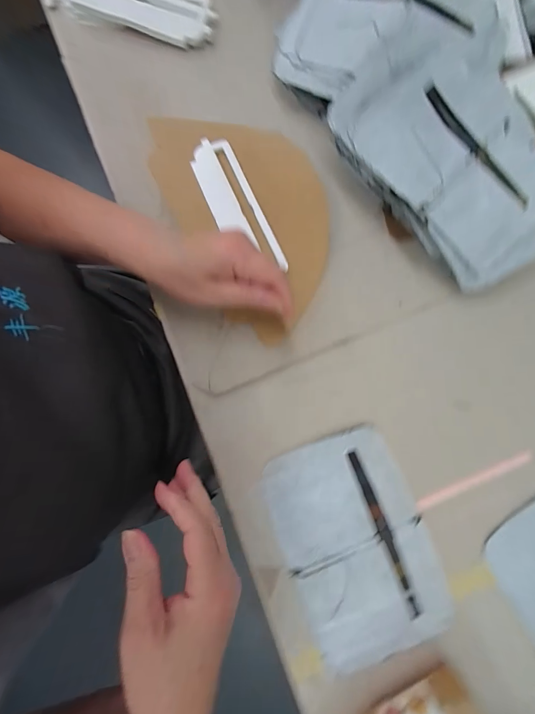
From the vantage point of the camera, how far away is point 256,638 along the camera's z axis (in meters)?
1.52

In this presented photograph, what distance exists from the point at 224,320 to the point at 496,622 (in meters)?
0.38

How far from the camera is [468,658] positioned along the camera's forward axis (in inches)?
11.37

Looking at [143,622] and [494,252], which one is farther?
[494,252]

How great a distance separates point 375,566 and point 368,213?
0.36 metres

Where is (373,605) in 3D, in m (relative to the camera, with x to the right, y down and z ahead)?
(0.098, 0.228, 0.299)

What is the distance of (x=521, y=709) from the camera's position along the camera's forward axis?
10.87 inches

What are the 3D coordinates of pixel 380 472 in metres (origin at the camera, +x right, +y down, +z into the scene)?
(0.112, 0.113, 0.315)

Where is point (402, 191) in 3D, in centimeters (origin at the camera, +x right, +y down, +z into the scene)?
(13.2, -16.1, 30.3)

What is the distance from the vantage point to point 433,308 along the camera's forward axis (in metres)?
0.34

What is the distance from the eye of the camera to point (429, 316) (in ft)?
1.10

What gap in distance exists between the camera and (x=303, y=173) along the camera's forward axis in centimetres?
35.5

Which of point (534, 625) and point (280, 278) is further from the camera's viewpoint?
point (534, 625)

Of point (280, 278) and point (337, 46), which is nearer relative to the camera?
point (280, 278)

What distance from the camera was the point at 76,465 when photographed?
0.24m

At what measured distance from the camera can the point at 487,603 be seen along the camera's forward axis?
0.29 meters

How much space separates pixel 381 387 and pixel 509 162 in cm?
26.7

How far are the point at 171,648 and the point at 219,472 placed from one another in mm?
128

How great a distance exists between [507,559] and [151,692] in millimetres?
311

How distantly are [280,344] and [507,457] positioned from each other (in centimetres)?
25.2

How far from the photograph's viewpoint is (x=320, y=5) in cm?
35.5

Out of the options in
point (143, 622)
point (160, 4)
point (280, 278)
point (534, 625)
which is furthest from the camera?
point (160, 4)

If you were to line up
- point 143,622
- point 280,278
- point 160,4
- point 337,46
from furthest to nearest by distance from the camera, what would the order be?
point 160,4, point 337,46, point 280,278, point 143,622
